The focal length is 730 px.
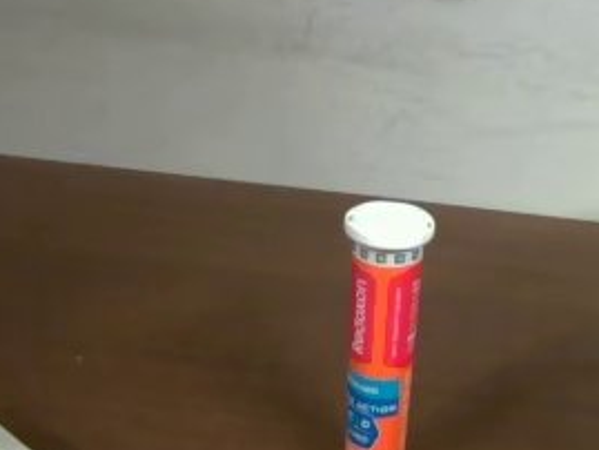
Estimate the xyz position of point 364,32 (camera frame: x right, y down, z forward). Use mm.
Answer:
(53, -152, 590)

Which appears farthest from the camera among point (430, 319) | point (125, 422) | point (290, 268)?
point (290, 268)

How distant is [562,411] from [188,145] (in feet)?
1.365

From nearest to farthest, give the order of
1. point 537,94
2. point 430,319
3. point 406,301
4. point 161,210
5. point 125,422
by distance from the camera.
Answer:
point 406,301 → point 125,422 → point 430,319 → point 537,94 → point 161,210

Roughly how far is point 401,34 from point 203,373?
0.318 m

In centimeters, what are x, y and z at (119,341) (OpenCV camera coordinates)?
(-10.4, 6.9, 44.3)

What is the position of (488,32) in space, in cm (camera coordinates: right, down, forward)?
(14.8, -15.0, 56.4)

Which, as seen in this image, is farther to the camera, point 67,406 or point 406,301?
point 67,406

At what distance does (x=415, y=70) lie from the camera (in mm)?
591

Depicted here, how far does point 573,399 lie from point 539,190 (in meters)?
0.260

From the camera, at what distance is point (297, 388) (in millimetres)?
398

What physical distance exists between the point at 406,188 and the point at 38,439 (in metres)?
0.370

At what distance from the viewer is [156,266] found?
0.529 m

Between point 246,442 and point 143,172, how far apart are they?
14.74 inches

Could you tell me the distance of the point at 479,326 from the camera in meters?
0.452

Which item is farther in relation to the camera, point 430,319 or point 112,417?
point 430,319

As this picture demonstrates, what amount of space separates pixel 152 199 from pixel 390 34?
0.237 m

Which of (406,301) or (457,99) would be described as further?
(457,99)

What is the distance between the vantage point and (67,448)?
14.25 inches

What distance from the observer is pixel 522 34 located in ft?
1.829

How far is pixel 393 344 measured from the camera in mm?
289

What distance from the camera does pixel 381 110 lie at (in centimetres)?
61.2

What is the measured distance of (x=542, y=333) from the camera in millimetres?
445
